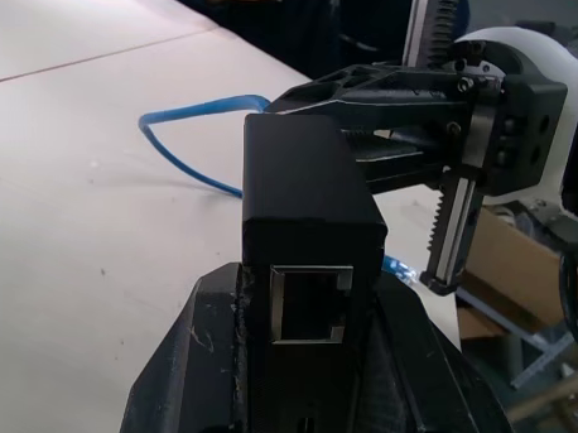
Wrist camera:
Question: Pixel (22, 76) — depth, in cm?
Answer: Looks like 33.1 centimeters.

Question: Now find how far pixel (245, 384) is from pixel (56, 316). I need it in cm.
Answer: I get 16.4 centimeters.

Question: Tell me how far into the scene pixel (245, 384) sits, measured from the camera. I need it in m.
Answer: That's 0.063 meters.

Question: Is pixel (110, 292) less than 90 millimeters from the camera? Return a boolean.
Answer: false

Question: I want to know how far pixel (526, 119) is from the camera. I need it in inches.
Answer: Close to 5.9 inches.

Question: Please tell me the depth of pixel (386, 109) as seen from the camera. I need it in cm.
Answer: Estimated at 13.7 centimeters.

